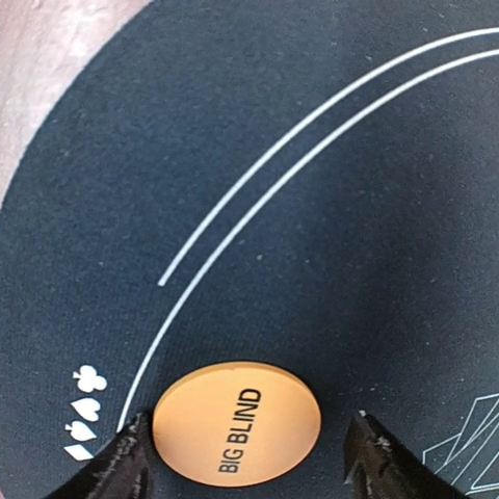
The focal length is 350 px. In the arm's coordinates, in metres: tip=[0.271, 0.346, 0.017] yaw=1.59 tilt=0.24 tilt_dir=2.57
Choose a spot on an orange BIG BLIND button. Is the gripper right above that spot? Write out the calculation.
Orange BIG BLIND button: at (235, 422)
Where the gripper would land: (252, 435)
Error right in the image ≈ -0.005 m
Error up in the image ≈ 0.007 m
Image right, in the arm's axes = (cos(yaw), sin(yaw)) = (cos(1.59), sin(1.59)) = (-0.019, 1.000)
Image up, in the arm's axes = (-sin(yaw), cos(yaw)) = (-1.000, -0.019)
Move = error right · image right + error up · image up = -0.005 · (-0.019, 1.000) + 0.007 · (-1.000, -0.019) = (-0.007, -0.005) m
Target = tip + move = (0.271, 0.346) + (-0.007, -0.005) = (0.264, 0.341) m
Length of the move = √((-0.007)² + (-0.005)²) = 0.009 m
Lined up (within 0.02 m)? 0.009 < 0.02, so yes
